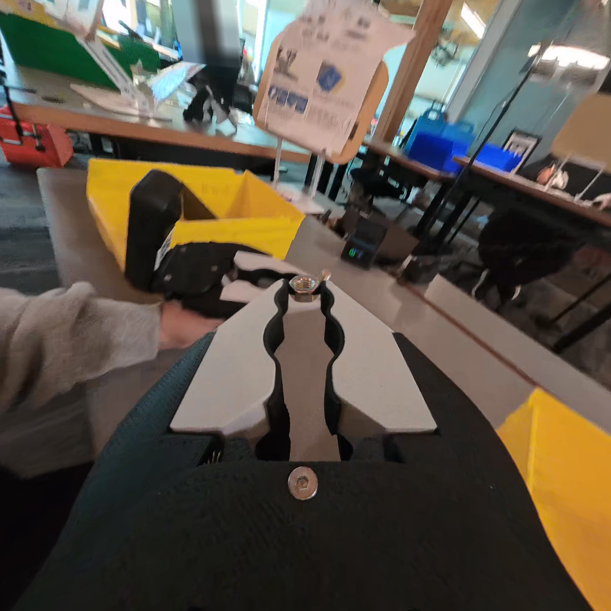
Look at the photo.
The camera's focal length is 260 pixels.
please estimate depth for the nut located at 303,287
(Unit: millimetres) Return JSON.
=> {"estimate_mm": 140}
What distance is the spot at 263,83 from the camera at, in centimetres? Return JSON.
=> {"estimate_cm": 70.9}
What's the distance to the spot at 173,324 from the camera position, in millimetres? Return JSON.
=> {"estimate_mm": 264}
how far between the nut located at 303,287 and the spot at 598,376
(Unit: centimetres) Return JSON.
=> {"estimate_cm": 270.5}
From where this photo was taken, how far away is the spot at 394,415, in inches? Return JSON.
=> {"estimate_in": 2.6}
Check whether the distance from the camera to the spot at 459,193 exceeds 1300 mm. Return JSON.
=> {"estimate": true}
